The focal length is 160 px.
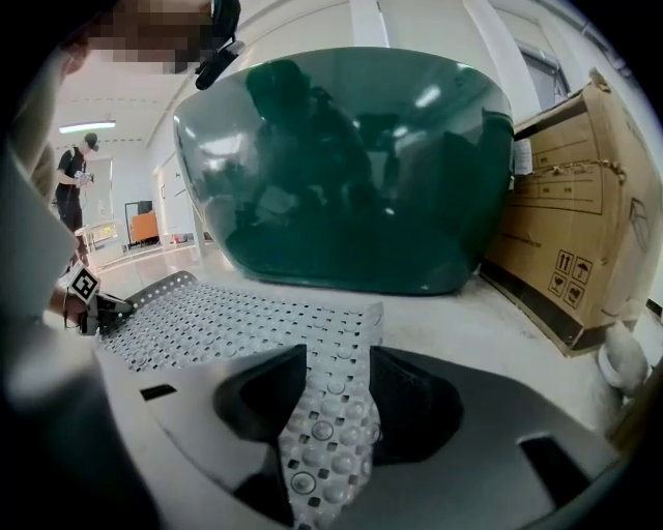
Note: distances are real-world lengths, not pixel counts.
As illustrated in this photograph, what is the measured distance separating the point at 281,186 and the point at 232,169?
0.452 feet

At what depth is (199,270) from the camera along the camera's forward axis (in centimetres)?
57.5

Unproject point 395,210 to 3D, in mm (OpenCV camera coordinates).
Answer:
(115, -109, 268)

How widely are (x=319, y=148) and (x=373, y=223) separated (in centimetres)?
16.8

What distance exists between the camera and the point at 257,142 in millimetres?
244

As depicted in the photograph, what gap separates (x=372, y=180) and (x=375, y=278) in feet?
0.681

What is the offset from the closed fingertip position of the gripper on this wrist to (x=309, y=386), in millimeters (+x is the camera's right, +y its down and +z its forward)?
(-21, 87, 55)

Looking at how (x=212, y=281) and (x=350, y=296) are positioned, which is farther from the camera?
(x=212, y=281)

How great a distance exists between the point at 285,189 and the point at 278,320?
0.837 ft

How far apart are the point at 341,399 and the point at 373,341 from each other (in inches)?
4.17

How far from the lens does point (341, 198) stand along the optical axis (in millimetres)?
276

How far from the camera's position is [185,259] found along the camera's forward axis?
796 millimetres

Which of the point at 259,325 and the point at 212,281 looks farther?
the point at 212,281

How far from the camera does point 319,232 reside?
32.3 centimetres

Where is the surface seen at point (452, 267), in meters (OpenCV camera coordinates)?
(0.273, -0.005, 0.308)

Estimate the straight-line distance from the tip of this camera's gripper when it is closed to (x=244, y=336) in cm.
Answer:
19.9

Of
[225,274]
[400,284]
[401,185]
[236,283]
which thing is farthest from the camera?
[225,274]

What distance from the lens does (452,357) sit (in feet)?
0.607

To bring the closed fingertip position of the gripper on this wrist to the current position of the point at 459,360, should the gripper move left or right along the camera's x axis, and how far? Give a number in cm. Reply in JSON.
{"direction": "right", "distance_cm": 19.7}

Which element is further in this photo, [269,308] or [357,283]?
[357,283]

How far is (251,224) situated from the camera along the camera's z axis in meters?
0.354

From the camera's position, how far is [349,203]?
279mm

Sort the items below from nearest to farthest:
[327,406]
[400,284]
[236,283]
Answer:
[327,406] → [400,284] → [236,283]

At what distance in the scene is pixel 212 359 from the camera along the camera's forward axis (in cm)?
18.3

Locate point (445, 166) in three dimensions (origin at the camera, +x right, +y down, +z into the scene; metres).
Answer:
(0.197, -0.181, 0.208)

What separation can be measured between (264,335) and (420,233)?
0.340 metres

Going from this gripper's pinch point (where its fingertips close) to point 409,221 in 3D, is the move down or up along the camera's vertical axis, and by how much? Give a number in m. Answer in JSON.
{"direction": "up", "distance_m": 0.145}
